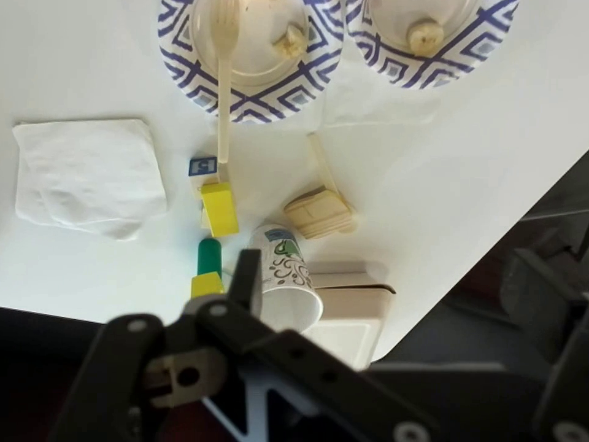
- How far does the surface at (376, 165) sit from the surface at (330, 220)?
- roughly 0.08 metres
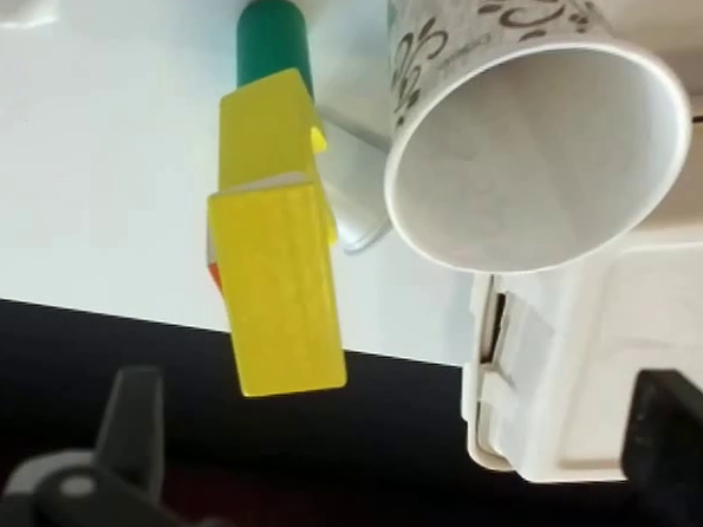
- How far does the surface at (650, 131) sit from the surface at (580, 436)?
- roughly 0.21 metres
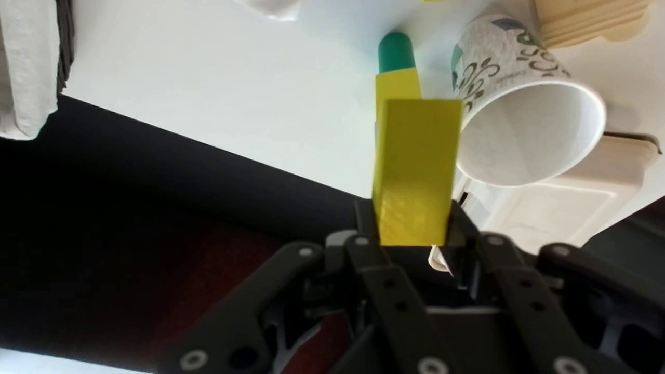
- How far does the surface at (534, 235) sit from the surface at (648, 199)?
- roughly 0.18 metres
